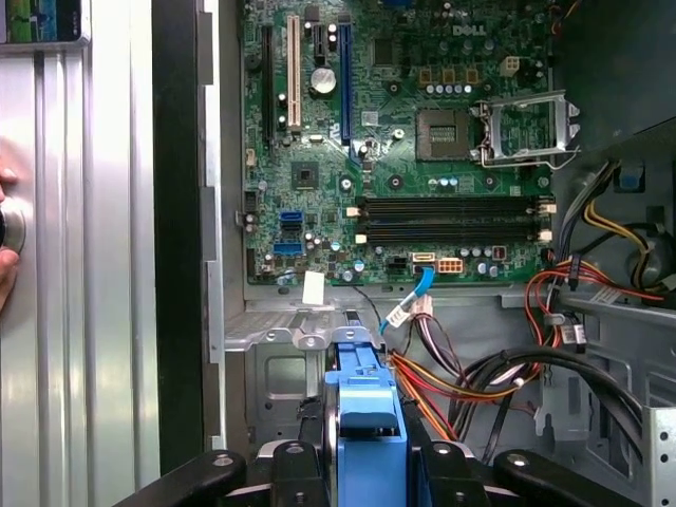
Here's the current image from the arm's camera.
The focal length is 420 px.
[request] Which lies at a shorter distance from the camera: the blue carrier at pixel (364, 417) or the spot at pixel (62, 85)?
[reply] blue carrier at pixel (364, 417)
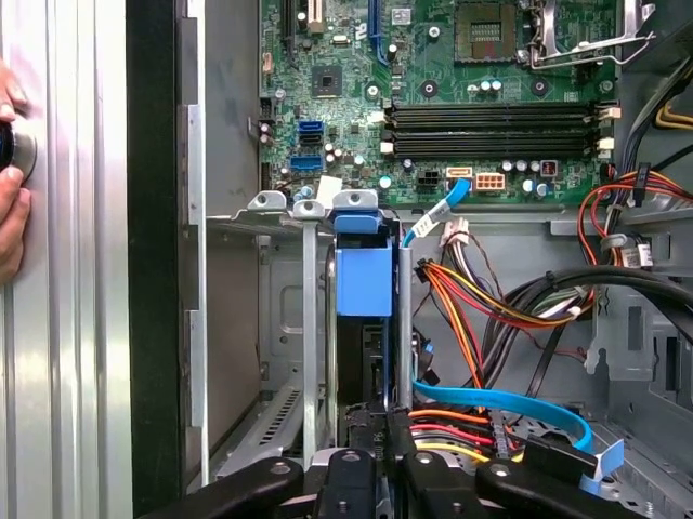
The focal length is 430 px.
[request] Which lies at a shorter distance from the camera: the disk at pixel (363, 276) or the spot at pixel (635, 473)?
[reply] disk at pixel (363, 276)
